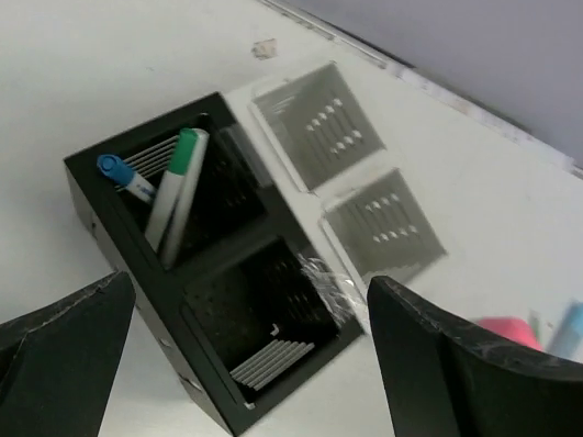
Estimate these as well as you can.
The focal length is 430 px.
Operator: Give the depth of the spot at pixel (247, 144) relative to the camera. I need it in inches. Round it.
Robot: roughly 11 inches
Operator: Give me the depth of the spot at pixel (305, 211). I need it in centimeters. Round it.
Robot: roughly 28 centimeters
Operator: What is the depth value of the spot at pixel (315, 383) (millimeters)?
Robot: roughly 396 millimeters
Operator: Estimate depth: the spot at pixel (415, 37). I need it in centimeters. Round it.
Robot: roughly 51 centimeters
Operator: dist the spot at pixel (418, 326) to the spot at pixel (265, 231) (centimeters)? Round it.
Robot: roughly 17 centimeters
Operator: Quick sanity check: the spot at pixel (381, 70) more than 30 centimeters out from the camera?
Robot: yes
